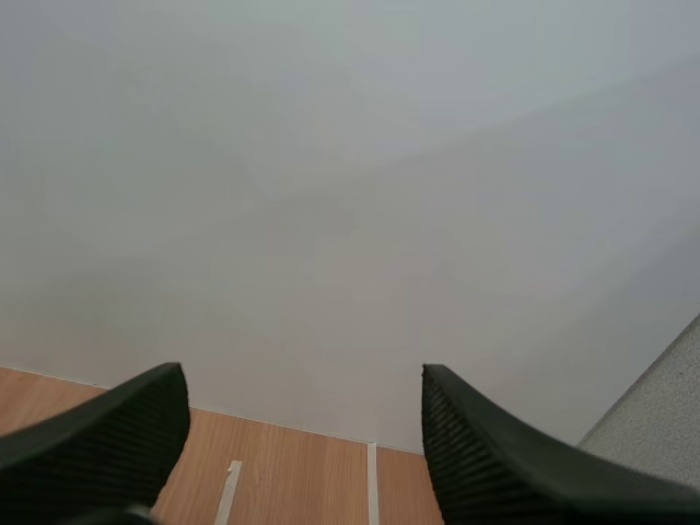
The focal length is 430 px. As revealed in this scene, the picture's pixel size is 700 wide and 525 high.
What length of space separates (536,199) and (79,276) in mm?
440

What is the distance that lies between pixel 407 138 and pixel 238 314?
0.246 m

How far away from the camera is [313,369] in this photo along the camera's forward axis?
19.09 inches

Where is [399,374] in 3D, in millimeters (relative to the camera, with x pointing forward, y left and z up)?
(487, -54, -124)

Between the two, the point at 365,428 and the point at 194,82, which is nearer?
the point at 194,82

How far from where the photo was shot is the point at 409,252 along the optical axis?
0.395m

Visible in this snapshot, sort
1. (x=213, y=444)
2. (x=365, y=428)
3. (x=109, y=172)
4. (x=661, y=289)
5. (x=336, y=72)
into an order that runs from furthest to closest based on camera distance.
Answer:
(x=365, y=428), (x=213, y=444), (x=661, y=289), (x=109, y=172), (x=336, y=72)

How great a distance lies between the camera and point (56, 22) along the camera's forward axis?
29.4 cm

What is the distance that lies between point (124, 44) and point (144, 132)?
2.51 inches

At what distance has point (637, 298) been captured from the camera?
422mm

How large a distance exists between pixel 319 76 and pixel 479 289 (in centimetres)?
24.5

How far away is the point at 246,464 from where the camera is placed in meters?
0.485

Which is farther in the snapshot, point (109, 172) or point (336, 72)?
point (109, 172)

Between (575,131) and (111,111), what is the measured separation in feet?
1.197

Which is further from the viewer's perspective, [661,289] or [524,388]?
[524,388]

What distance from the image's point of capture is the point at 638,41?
29.5 cm

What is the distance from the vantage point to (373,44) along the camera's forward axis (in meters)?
0.298

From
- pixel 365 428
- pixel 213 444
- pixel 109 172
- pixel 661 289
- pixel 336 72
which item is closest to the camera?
pixel 336 72

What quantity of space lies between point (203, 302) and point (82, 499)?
0.377m

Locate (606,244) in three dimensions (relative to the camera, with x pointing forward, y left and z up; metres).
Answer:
(0.388, -0.234, 0.021)

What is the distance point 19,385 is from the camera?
482mm

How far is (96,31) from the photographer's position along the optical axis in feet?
0.974

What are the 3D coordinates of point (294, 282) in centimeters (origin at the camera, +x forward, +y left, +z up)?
(41.8, 5.7, -1.6)
